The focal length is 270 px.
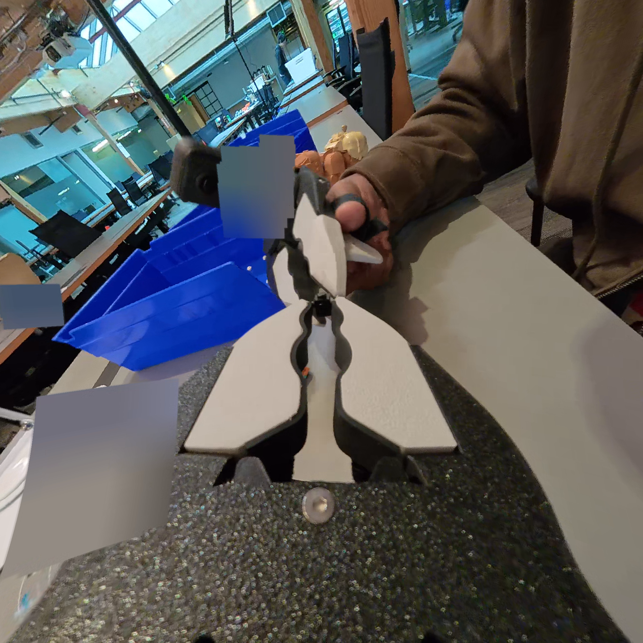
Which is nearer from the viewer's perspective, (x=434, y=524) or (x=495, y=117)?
(x=434, y=524)

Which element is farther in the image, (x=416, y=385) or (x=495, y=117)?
(x=495, y=117)

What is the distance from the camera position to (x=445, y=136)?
0.29 m

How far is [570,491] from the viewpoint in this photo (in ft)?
0.44

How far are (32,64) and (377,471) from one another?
7.06m

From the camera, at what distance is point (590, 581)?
11.5cm

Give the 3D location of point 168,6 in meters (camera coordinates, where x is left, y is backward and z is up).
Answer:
(2.608, -4.602, 5.379)

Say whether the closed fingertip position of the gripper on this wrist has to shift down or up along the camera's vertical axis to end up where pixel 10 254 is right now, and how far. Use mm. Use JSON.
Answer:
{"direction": "up", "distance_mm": 356}

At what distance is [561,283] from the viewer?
0.21 m

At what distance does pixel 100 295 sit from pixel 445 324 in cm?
46.4

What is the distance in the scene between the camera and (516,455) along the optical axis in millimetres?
62

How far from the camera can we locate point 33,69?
4.08 m

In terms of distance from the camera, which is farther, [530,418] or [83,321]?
[83,321]

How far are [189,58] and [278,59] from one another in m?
1.65

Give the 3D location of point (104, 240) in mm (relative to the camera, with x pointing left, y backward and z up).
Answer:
(1828, -2278, 686)

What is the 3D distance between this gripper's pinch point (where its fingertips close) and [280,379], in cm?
6.9

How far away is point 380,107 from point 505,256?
0.87m

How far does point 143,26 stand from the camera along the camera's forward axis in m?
4.73

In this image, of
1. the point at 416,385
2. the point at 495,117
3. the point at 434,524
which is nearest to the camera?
the point at 434,524

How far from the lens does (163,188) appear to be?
3.52 meters

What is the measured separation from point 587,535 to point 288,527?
0.527 ft

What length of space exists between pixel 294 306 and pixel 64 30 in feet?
21.89

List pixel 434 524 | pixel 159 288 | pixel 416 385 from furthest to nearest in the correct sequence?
pixel 159 288 > pixel 416 385 > pixel 434 524

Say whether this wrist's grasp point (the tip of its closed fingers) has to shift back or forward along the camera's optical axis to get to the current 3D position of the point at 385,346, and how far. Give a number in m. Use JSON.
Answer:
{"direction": "back", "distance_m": 0.049}

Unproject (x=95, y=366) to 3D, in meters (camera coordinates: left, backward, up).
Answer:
(0.407, -0.485, -0.080)

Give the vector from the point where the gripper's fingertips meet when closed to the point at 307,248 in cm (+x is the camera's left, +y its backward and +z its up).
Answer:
(0.8, -2.9, 3.8)

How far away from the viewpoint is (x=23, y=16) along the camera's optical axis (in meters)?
3.54
